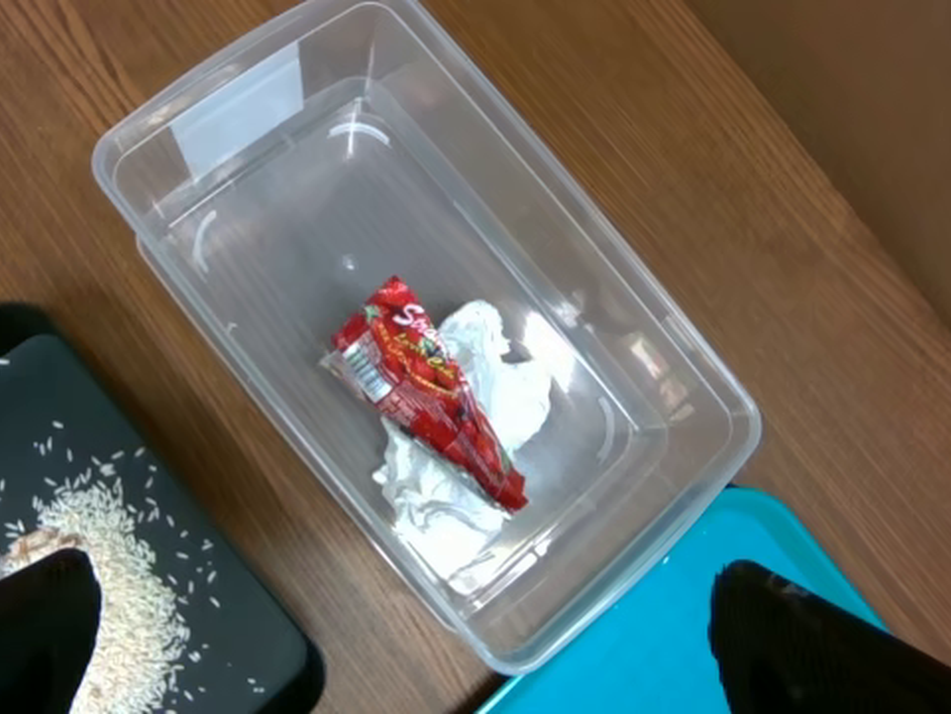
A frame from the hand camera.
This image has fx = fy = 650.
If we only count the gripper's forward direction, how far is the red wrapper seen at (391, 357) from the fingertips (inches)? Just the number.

9.2

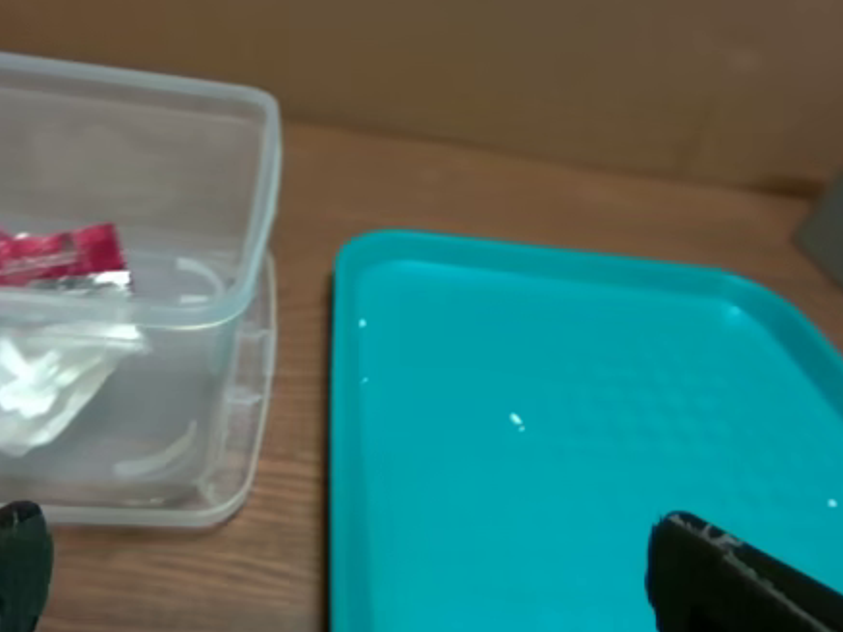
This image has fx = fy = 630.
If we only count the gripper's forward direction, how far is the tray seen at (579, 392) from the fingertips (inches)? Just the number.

8.1

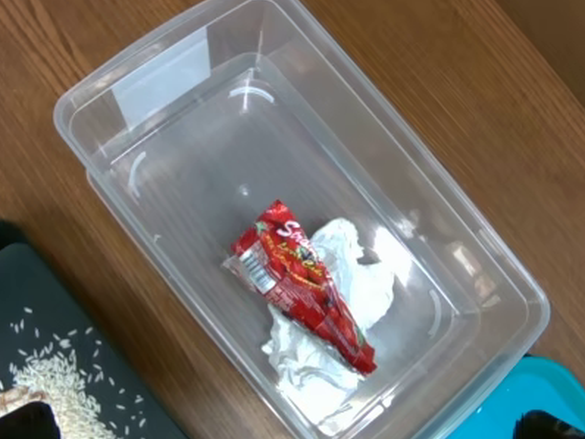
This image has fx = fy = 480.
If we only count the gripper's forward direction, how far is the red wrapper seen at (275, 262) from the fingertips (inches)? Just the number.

9.1

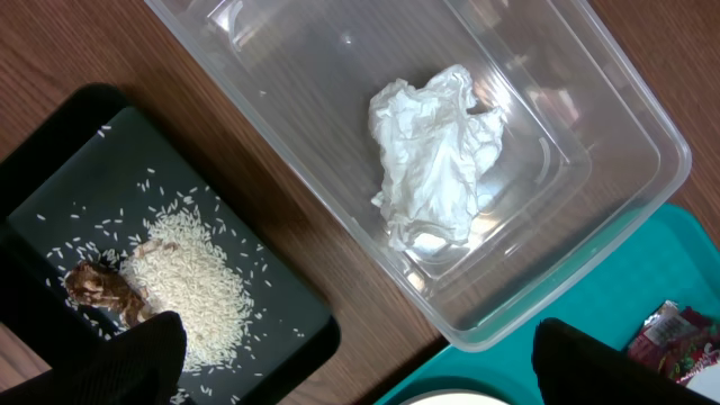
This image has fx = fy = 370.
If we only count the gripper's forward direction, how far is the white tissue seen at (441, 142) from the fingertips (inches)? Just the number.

7.2

